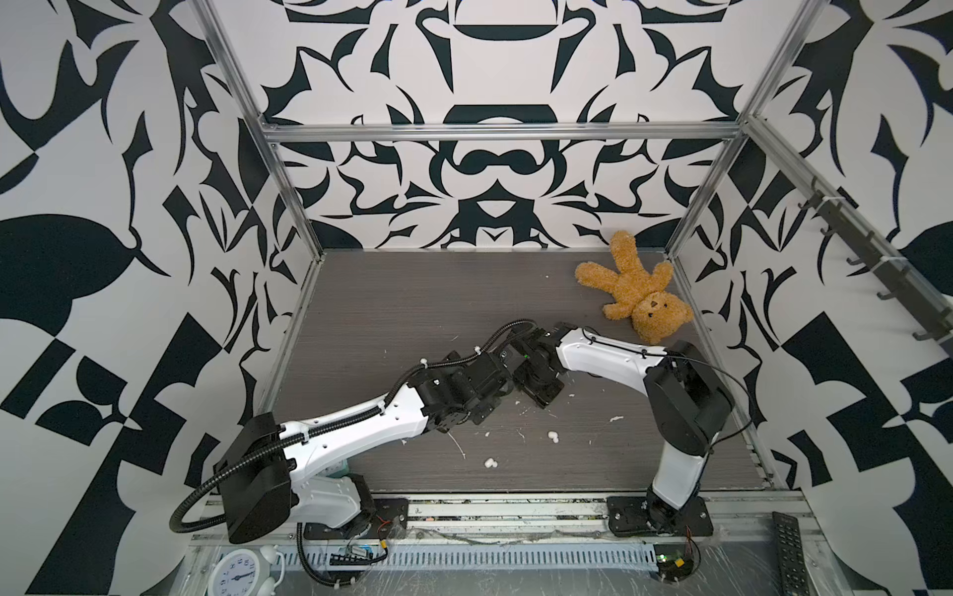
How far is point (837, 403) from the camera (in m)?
0.688
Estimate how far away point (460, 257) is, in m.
1.246
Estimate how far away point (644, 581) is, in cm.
69.7
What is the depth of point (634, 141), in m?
0.999
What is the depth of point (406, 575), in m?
0.696
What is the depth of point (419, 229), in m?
1.218
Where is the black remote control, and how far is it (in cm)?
(793, 581), 68.6 cm
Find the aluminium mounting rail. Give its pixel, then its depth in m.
(463, 516), 0.772 m
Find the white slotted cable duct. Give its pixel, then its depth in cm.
(592, 556), 72.3 cm
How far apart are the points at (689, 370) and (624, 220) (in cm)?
76.5
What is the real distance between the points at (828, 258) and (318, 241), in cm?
132.3
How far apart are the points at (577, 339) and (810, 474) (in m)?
0.602
